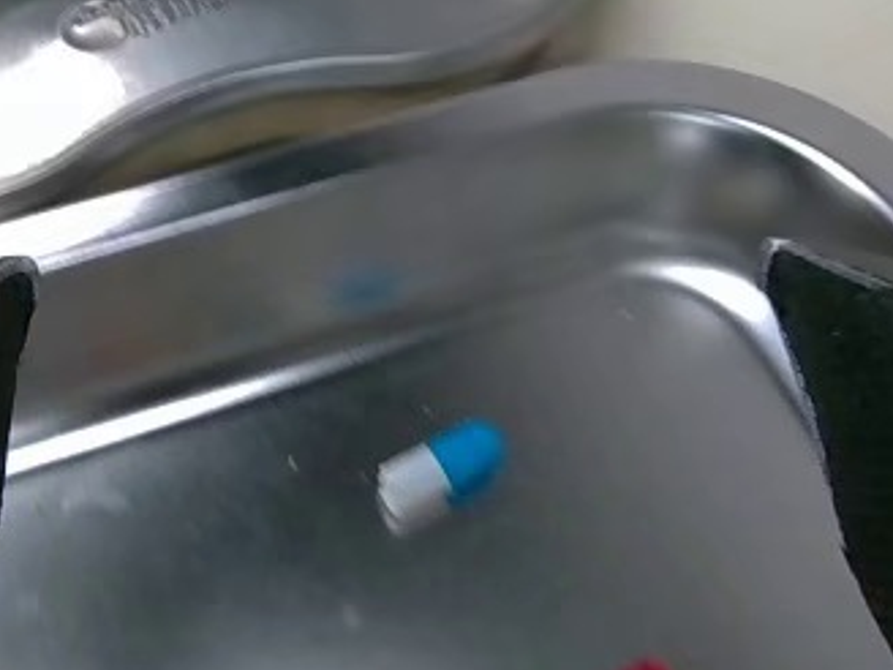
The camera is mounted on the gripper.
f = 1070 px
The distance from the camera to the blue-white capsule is 15.9 cm.
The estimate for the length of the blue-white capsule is 2.1 cm.
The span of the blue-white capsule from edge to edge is 1.0 cm.
